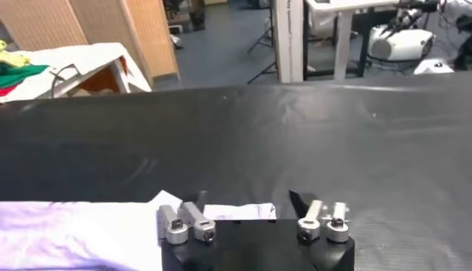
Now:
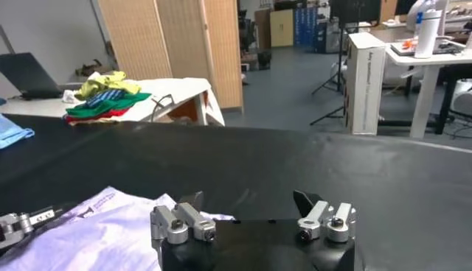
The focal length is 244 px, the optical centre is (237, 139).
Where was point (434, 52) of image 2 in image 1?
out of view
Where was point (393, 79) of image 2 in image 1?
[319, 30]
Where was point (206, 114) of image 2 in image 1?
[129, 83]
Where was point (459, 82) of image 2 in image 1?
[374, 28]
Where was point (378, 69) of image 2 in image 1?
[297, 17]
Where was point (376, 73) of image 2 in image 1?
[296, 21]
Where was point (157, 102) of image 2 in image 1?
[56, 75]
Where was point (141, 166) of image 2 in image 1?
[26, 152]
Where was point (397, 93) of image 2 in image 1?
[326, 43]
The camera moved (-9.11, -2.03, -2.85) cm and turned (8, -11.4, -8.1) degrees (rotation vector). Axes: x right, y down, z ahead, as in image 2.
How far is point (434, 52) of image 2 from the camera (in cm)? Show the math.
Same point in image 1: out of view, so can't triangulate
Estimated depth: about 112.7 cm
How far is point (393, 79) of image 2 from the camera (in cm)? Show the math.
Same point in image 1: (319, 30)
Lens distortion: small
With the camera's turn undone = (319, 30) rotated by (-8, 11.4, 8.1) degrees = (385, 77)
Parallax in x = 385 - 393 = -8 px, too small to triangulate
Estimated depth: about 305.5 cm
